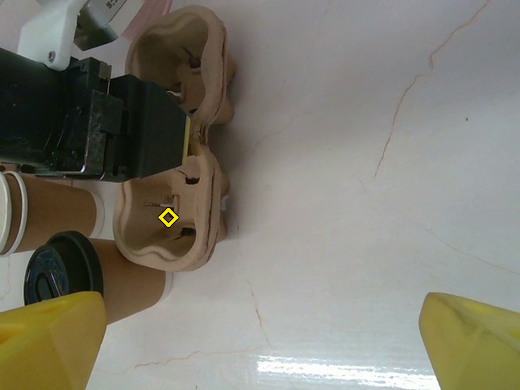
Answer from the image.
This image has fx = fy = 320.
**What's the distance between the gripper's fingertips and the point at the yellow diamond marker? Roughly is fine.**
I estimate 22cm.

